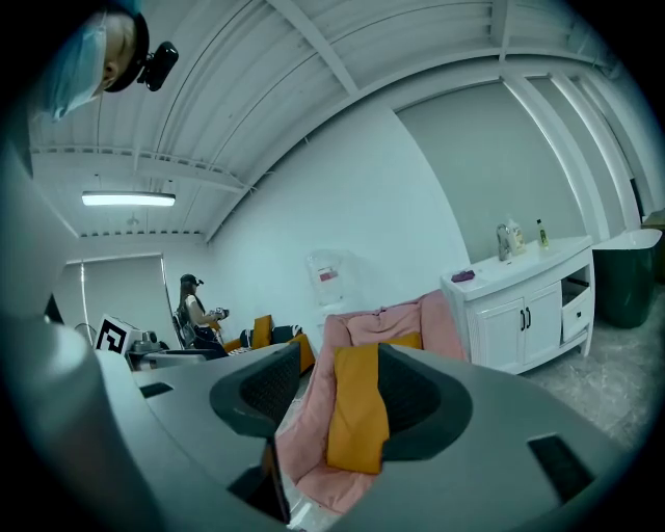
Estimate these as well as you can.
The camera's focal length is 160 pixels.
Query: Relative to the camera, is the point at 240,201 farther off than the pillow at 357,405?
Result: yep
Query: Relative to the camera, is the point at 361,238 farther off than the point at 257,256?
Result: nope
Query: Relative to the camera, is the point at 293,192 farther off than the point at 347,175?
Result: yep
